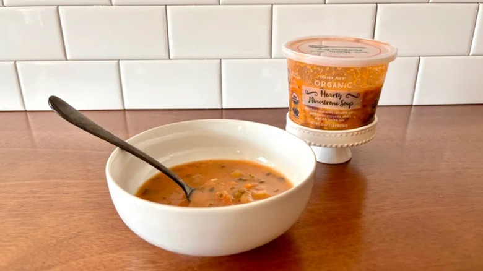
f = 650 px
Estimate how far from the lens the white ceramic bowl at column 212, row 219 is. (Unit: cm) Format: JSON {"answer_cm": 50.2}
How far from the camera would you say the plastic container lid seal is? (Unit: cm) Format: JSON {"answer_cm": 67.9}
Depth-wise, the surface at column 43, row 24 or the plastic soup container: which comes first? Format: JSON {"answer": "plastic soup container"}
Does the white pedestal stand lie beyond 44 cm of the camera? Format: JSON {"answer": true}
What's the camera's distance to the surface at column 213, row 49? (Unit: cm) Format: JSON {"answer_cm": 82.9}
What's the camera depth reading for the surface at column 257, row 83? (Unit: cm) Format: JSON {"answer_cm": 85.3}
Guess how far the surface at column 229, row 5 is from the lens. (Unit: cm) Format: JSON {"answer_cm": 80.7}
